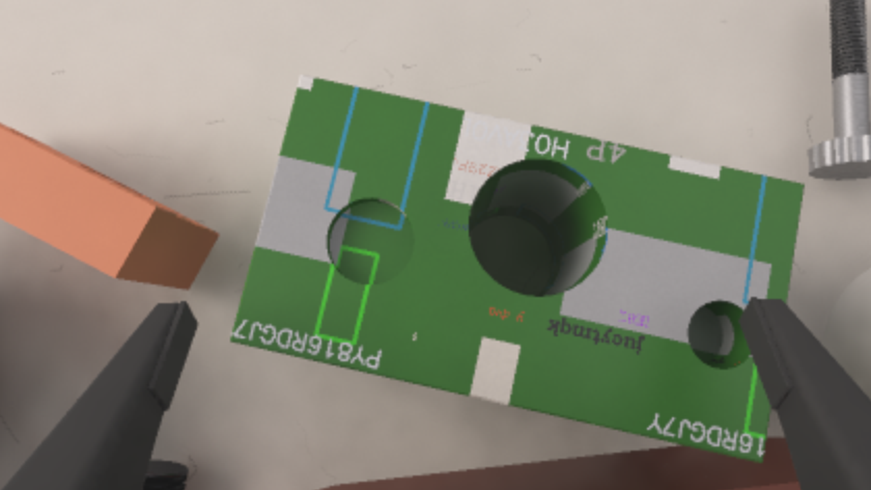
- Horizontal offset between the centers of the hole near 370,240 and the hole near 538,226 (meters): 0.04 m
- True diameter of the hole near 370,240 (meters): 0.02 m
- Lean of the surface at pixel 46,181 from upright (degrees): 90°
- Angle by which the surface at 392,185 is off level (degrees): 0°
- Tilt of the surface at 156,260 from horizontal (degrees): 90°
